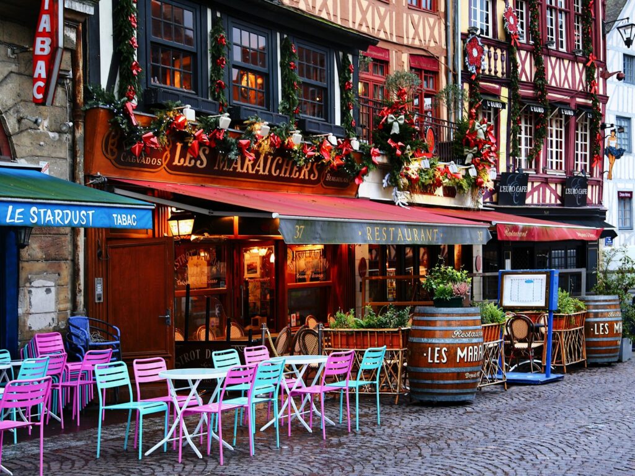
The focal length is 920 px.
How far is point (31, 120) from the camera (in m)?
10.172
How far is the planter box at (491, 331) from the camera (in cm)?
1120.3
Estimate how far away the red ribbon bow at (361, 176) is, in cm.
1536.7
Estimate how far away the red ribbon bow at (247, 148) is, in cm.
1257.0
